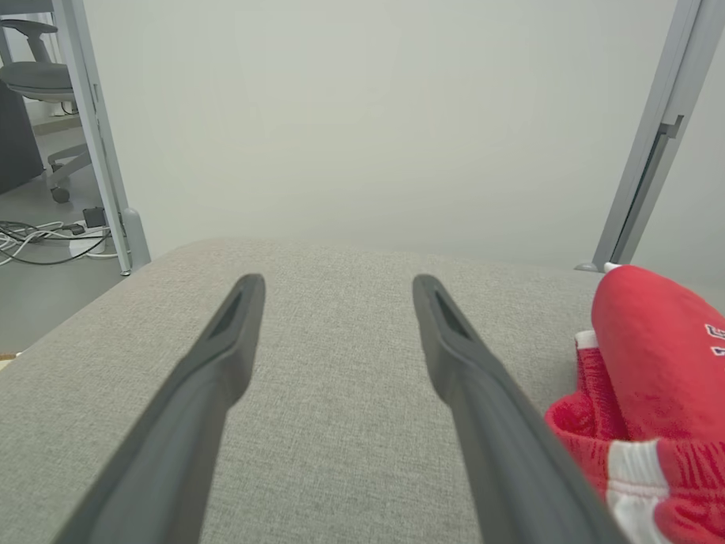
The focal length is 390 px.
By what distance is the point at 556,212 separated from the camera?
26.66 inches

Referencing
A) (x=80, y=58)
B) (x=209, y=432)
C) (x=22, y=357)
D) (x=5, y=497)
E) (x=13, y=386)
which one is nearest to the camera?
(x=209, y=432)

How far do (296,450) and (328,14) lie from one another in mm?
636

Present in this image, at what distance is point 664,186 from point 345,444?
684mm

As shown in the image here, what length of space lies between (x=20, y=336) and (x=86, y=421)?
34.93 inches

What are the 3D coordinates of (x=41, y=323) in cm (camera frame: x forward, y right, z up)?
(90.5, -78.2, -12.6)

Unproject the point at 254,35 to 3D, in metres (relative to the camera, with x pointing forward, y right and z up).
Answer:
(0.632, -0.181, 0.402)

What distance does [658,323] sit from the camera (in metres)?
0.205

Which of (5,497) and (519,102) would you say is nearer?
(5,497)

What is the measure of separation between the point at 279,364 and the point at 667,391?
0.222 meters

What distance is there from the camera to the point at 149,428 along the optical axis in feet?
0.204

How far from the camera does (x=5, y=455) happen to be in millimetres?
219

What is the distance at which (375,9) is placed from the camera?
0.583m

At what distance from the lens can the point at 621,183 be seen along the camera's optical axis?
0.636 metres

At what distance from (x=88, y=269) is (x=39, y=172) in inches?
37.23

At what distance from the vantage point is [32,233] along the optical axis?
1212 millimetres

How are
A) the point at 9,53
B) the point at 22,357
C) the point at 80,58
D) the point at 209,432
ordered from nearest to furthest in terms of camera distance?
the point at 209,432 → the point at 22,357 → the point at 80,58 → the point at 9,53

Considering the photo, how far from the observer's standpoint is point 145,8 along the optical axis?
2.104 ft

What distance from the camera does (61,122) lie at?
2451 millimetres

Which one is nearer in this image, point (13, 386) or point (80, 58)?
point (13, 386)

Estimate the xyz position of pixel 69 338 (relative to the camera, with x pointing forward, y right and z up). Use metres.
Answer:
(0.319, -0.249, -0.057)

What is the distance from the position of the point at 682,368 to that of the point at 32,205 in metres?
1.942

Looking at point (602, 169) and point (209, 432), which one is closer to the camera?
point (209, 432)
